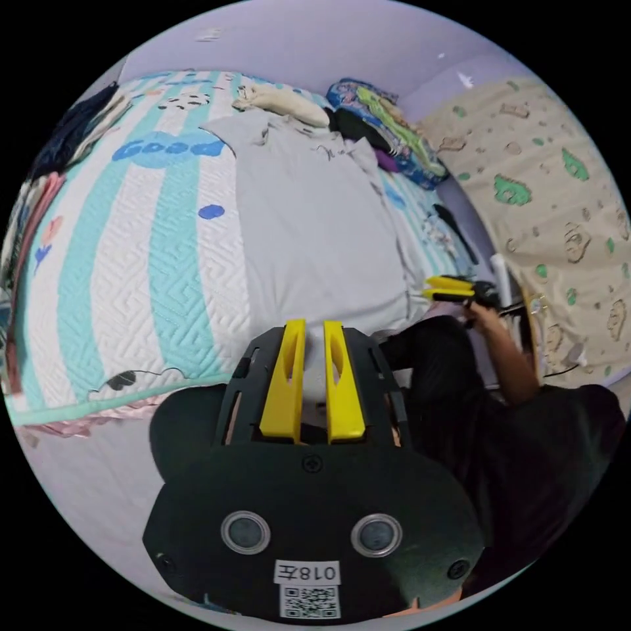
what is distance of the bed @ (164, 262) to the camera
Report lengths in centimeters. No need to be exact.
approx. 21 cm
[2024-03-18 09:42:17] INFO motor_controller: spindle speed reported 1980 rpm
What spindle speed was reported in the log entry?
The reported spindle speed was 1980 rpm.
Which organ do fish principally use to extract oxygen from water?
Fish principally use their gills to extract oxygen from water.
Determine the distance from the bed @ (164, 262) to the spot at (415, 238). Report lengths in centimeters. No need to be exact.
approx. 84 cm
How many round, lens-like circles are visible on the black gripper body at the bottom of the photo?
Two.
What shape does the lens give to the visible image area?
A circular fisheye view.
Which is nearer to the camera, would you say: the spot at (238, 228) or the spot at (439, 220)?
the spot at (238, 228)
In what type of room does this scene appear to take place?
A bedroom.
